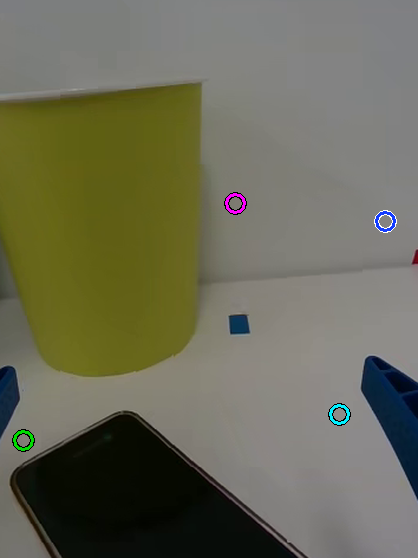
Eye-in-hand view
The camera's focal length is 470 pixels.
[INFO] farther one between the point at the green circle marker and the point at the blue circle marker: The point at the blue circle marker.
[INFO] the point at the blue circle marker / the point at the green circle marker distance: 44 centimeters.
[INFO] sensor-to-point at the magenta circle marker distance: 52 centimeters.
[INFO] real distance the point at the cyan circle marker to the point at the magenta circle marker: 26 centimeters.
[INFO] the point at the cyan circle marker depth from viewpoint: 34 centimeters.
